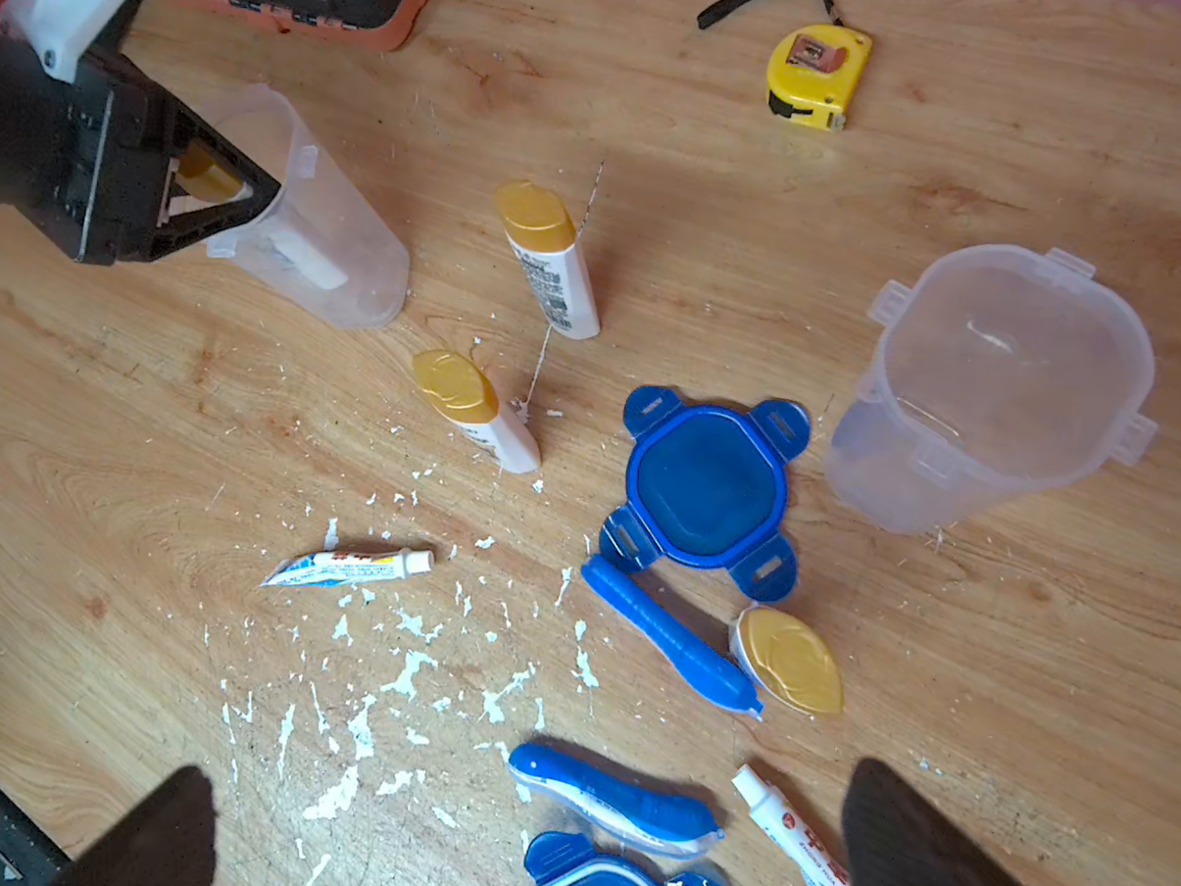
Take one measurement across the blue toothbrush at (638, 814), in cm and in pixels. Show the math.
Actual size ≈ 10.6 cm
Opposite edges: (508, 768), (718, 843)
Size in the image = √((718 − 508)² + (843 − 768)²) = 223 px
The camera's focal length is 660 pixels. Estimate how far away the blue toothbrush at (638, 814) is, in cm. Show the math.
Depth = focal length × actual size / size in the image = 660 × 10.6 / 223 = 31.4 cm
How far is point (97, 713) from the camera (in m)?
0.420
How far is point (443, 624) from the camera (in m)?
0.385
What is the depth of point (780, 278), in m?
0.395
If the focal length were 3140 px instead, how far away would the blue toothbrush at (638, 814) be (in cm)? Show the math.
Depth = focal length × actual size / size in the image = 3140 × 10.6 / 223 = 149.3 cm
